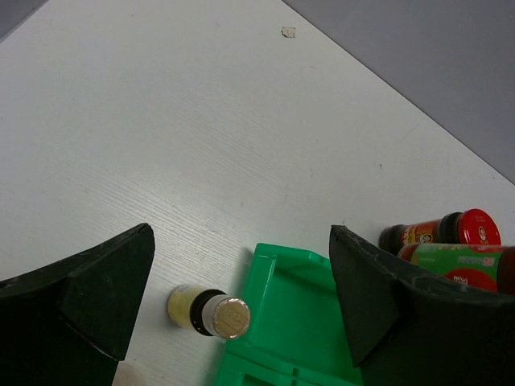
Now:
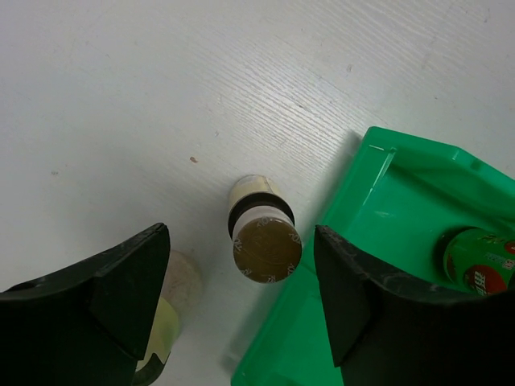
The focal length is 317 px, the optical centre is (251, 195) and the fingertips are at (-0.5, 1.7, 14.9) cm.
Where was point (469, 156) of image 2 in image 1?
[317, 255]
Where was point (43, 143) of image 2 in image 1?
out of view
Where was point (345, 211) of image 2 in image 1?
[253, 302]
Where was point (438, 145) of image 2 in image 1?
[300, 251]
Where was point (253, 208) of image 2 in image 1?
[212, 298]
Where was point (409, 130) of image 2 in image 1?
[281, 243]
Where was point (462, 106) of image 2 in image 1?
[308, 225]
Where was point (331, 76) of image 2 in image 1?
[230, 210]
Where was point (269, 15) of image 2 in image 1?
[186, 172]
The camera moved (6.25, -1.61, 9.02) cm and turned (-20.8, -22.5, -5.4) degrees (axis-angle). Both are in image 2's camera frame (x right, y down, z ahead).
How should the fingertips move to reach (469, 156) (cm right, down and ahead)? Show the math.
Same point in image 1: (317, 255)
Lens distortion: small
Without the rotation = (317, 255) rotated by (20.8, 22.5, 5.4) degrees = (465, 151)
Disparity in y = 151 − 156 = -5 px, too small to triangulate
Depth by eye ≈ 19.8 cm
Right of the camera ≈ 13.8 cm
Down from the camera ≈ -2.5 cm
From the fingertips = (right, down, depth) − fingertips = (13.8, -2.5, 19.8) − (-0.5, 1.7, 14.9) = (14.3, -4.2, 4.9) cm
Between the fingers? no
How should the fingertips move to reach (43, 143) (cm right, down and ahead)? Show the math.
Same point in image 1: out of view, so can't triangulate
Depth by eye ≈ 26.4 cm
Right of the camera ≈ -17.5 cm
Down from the camera ≈ -4.4 cm
From the fingertips = (right, down, depth) − fingertips = (-17.5, -4.4, 26.4) − (-0.5, 1.7, 14.9) = (-17.0, -6.1, 11.5) cm
Between the fingers? no
